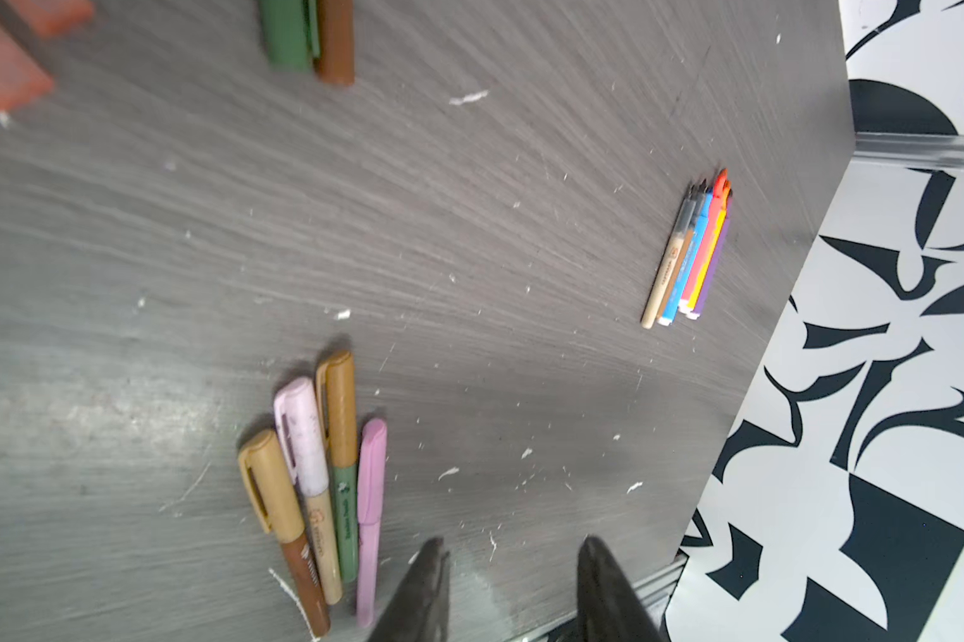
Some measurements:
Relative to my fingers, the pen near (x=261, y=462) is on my left.
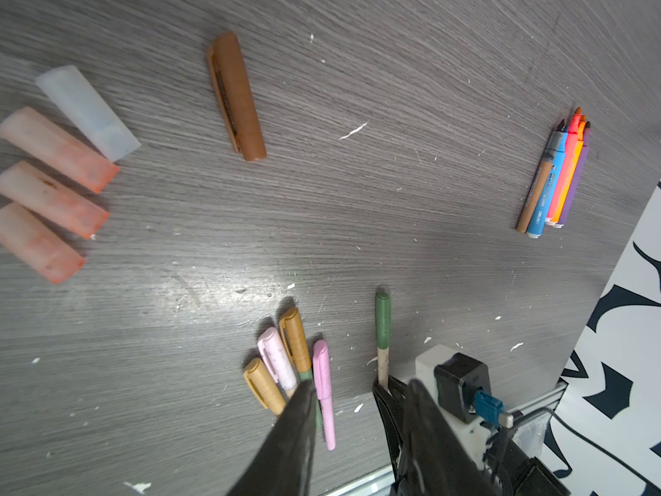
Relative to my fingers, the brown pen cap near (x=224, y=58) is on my left.
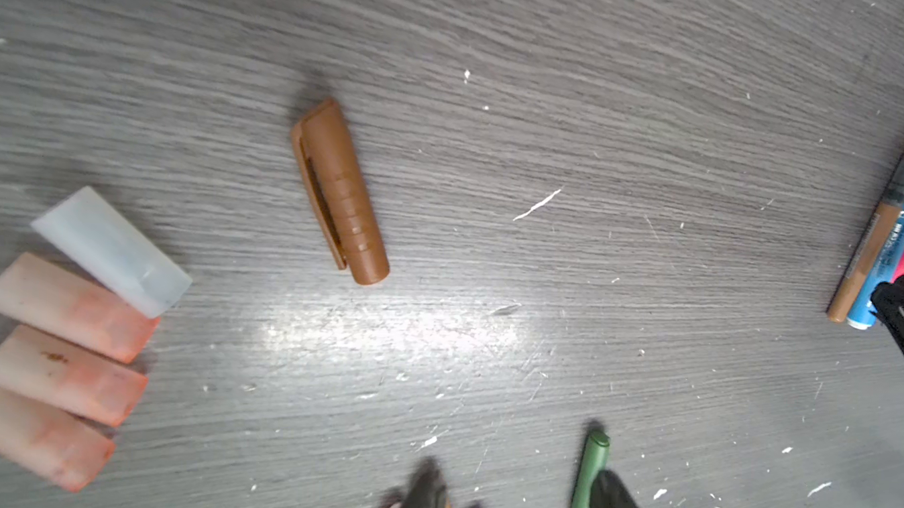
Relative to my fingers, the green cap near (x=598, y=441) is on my right.
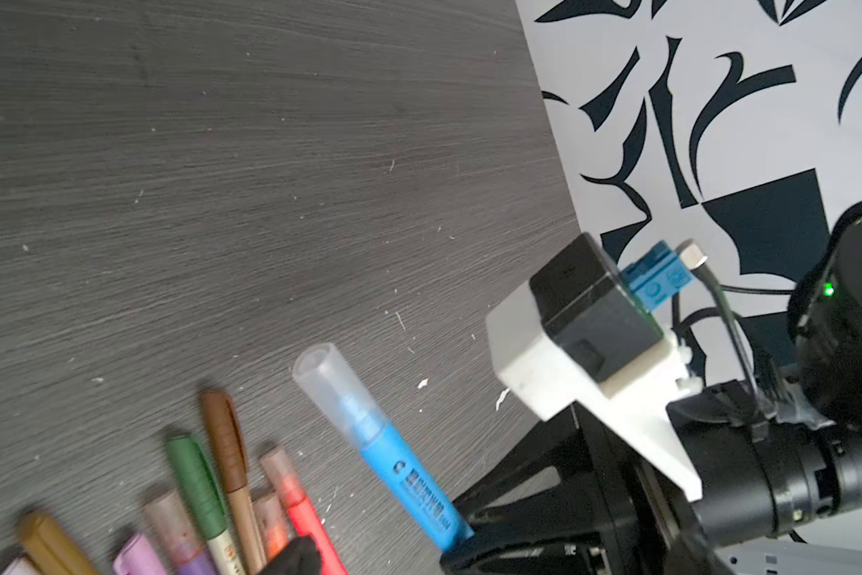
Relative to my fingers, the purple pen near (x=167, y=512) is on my left.
